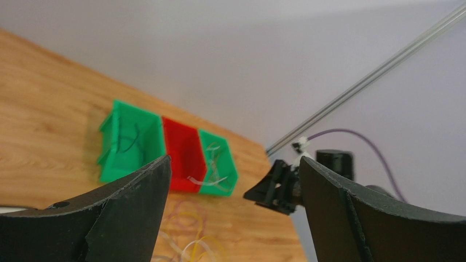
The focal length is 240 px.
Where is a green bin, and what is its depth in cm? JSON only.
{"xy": [219, 160], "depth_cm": 75.2}
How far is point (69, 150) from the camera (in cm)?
46.8
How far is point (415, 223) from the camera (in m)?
0.053
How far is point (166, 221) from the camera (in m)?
0.531
